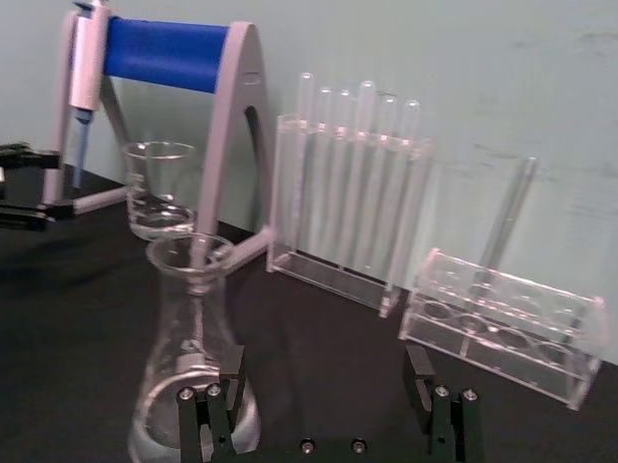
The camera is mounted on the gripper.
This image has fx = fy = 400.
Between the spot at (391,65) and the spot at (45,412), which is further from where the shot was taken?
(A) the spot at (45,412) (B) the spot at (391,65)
(B)
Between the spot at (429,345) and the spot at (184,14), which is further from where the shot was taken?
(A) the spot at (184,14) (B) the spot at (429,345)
(A)
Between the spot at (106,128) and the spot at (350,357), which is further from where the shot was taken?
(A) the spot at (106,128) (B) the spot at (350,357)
(A)
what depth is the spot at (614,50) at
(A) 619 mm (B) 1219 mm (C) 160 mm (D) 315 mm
(D)
